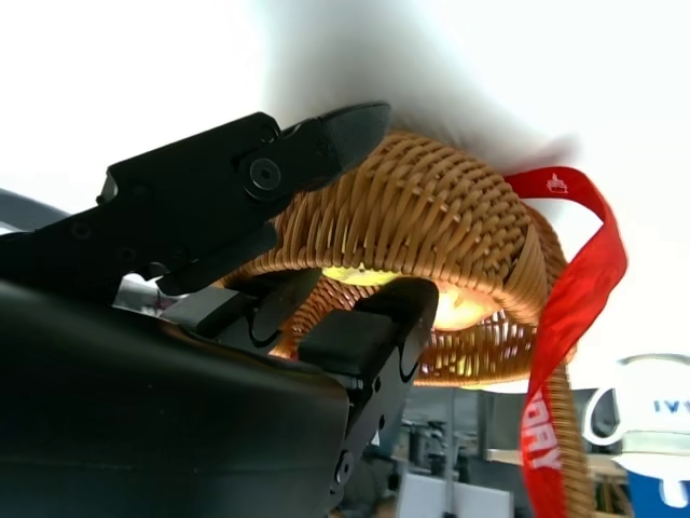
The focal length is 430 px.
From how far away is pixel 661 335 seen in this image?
0.388 metres

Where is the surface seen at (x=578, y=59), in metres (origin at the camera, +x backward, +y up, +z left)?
(-0.158, 0.076, -0.087)

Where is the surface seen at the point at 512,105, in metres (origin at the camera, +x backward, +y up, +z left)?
(-0.180, 0.067, -0.070)

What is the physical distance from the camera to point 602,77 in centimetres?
16.3

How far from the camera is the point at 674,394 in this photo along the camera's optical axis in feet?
1.290

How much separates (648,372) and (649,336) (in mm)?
52

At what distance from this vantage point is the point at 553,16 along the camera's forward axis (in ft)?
0.473

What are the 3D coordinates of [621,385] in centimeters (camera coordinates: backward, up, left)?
(-43.7, -12.8, -28.4)

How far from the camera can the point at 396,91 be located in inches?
7.10

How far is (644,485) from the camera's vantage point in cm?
93.9

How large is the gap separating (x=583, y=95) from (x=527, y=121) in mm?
23

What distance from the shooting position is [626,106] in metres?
0.174

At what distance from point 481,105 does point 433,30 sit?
4.2cm

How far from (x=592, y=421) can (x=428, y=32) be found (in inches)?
17.35

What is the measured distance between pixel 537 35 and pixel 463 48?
2.6 cm

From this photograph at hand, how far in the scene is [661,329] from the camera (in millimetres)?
378

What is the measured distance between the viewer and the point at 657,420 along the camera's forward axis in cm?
38.8
